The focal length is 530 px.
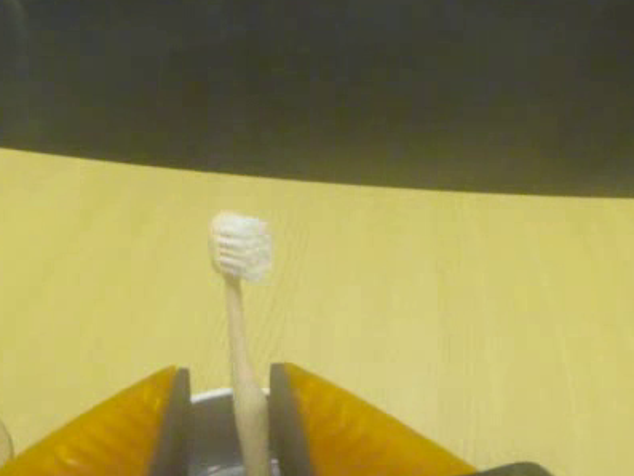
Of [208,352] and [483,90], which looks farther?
[483,90]

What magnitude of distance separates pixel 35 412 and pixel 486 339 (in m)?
0.271

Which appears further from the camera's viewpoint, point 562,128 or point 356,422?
point 562,128

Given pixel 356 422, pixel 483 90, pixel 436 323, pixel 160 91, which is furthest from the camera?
pixel 160 91

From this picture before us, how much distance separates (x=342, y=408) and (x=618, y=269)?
1.040 feet

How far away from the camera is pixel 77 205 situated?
16.31 inches

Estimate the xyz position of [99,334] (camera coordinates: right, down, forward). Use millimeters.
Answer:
(-134, 76, 304)

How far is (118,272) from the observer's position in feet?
1.157

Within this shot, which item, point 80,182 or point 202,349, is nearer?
point 202,349

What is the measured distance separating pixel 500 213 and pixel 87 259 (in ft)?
1.094

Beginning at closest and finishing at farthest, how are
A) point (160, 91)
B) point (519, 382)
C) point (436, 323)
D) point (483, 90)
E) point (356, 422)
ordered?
point (356, 422)
point (519, 382)
point (436, 323)
point (483, 90)
point (160, 91)

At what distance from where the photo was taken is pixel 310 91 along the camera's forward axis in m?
0.459

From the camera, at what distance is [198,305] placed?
13.11 inches

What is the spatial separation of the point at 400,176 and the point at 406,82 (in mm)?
106

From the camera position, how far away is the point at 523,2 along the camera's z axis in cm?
35.8

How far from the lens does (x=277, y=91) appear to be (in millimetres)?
468

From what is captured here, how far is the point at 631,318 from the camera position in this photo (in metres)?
0.310

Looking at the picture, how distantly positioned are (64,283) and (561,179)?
44.2 centimetres

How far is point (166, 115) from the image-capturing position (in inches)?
20.23

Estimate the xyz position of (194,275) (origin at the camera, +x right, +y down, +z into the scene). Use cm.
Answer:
(-8.5, 3.2, 35.6)

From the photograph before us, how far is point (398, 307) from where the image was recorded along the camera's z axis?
1.110ft

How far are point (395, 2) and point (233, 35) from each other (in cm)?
15.7

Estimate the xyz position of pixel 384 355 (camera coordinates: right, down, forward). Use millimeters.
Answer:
(42, 82, 306)
